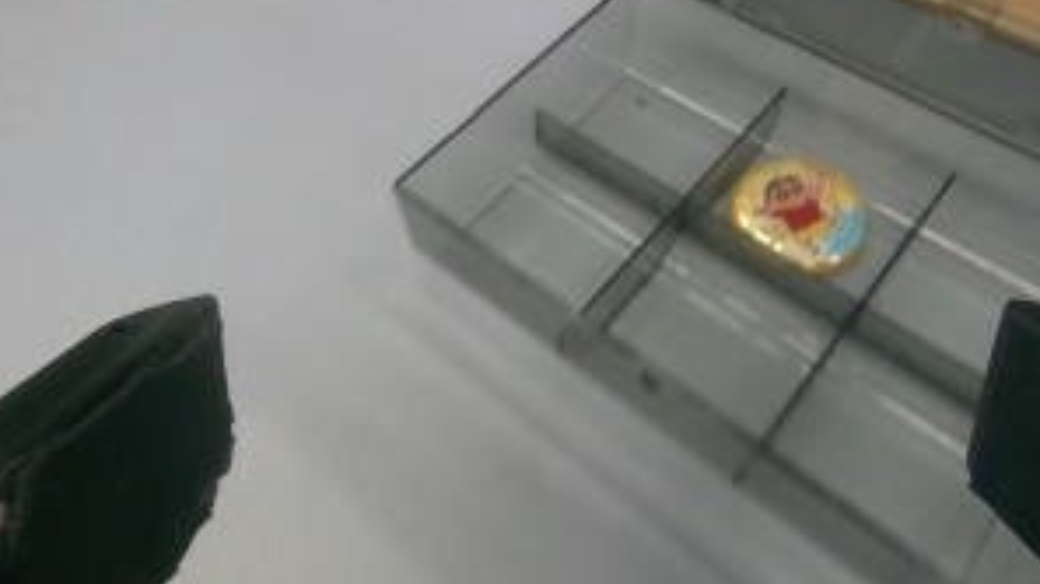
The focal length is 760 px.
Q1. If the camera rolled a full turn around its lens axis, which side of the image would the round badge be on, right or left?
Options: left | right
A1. right

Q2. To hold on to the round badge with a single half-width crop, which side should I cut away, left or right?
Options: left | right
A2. left

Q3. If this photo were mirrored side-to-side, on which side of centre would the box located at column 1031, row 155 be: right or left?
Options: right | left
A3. left

